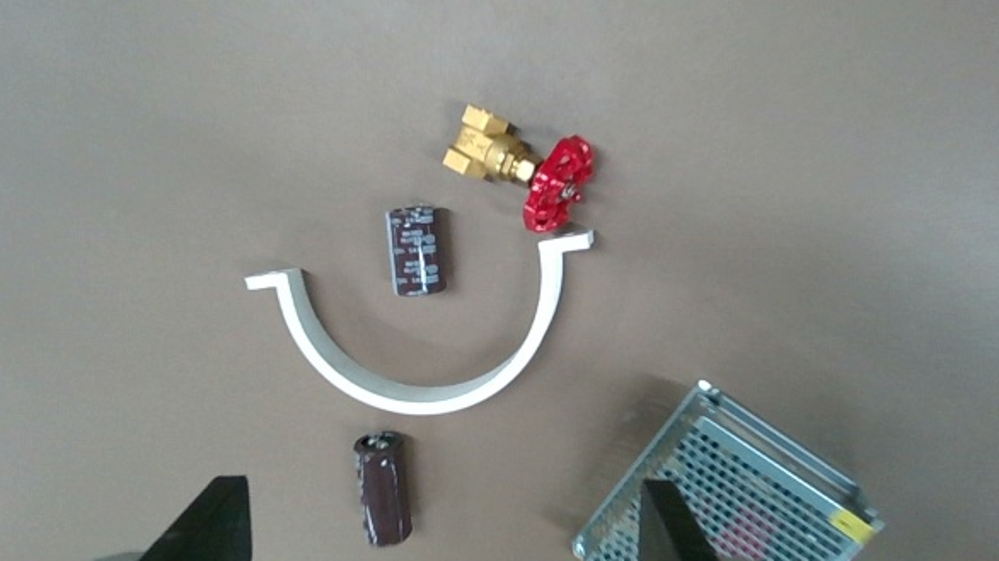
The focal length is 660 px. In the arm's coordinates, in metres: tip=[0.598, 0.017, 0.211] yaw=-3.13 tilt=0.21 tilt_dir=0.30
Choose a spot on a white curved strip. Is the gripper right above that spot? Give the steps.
White curved strip: at (399, 398)
Spot straight below the gripper: (539, 329)
Error right in the picture ≈ -0.082 m
Error up in the picture ≈ -0.045 m
Picture right, in the arm's axes = (cos(yaw), sin(yaw)) = (cos(-3.13), sin(-3.13)) = (-1.000, -0.012)
Picture up, in the arm's axes = (-sin(yaw), cos(yaw)) = (0.012, -1.000)
Move = error right * picture right + error up * picture up = -0.082 * (-1.000, -0.012) + (-0.045) * (0.012, -1.000) = (0.081, 0.046) m
New position = tip + move = (0.598, 0.017) + (0.081, 0.046) = (0.679, 0.063) m
Length of the move = sqrt(0.081^2 + 0.046^2) = 0.093 m
Lined up (within 0.02 m)? 0.093 >= 0.02, so no
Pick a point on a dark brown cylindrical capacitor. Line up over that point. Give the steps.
Dark brown cylindrical capacitor: at (381, 452)
Spot straight below the gripper: (539, 329)
Error right in the picture ≈ -0.094 m
Error up in the picture ≈ -0.079 m
Picture right, in the arm's axes = (cos(yaw), sin(yaw)) = (cos(-3.13), sin(-3.13)) = (-1.000, -0.012)
Picture up, in the arm's axes = (-sin(yaw), cos(yaw)) = (0.012, -1.000)
Move = error right * picture right + error up * picture up = -0.094 * (-1.000, -0.012) + (-0.079) * (0.012, -1.000) = (0.093, 0.080) m
New position = tip + move = (0.598, 0.017) + (0.093, 0.080) = (0.691, 0.097) m
Length of the move = sqrt(0.093^2 + 0.080^2) = 0.123 m
Lined up before the move (within 0.02 m)? 0.123 >= 0.02, so no
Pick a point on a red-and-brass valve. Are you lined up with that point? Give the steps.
Red-and-brass valve: at (486, 150)
Spot straight below the gripper: (539, 329)
Error right in the picture ≈ -0.026 m
Error up in the picture ≈ 0.093 m
Picture right, in the arm's axes = (cos(yaw), sin(yaw)) = (cos(-3.13), sin(-3.13)) = (-1.000, -0.012)
Picture up, in the arm's axes = (-sin(yaw), cos(yaw)) = (0.012, -1.000)
Move = error right * picture right + error up * picture up = -0.026 * (-1.000, -0.012) + 0.093 * (0.012, -1.000) = (0.027, -0.093) m
New position = tip + move = (0.598, 0.017) + (0.027, -0.093) = (0.625, -0.076) m
Length of the move = sqrt(0.027^2 + (-0.093)^2) = 0.097 m
Lined up (within 0.02 m)? 0.097 >= 0.02, so no
